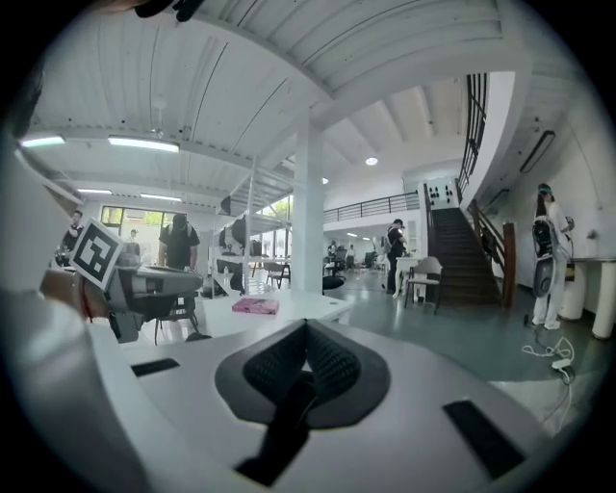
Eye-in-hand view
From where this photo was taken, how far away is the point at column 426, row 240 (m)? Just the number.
2.16
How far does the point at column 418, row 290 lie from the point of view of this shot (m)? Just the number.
2.23
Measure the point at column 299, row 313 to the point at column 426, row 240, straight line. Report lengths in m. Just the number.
2.59
